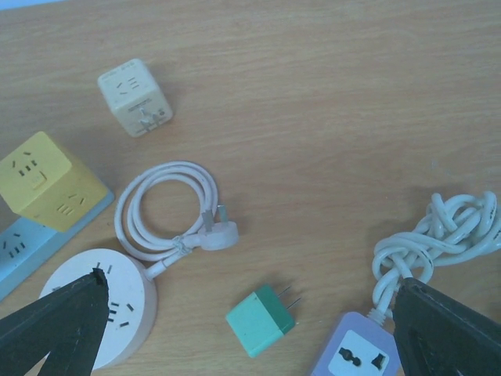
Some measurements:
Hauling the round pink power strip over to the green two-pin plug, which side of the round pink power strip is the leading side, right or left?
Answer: right
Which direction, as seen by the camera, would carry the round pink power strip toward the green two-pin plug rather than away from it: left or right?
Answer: right
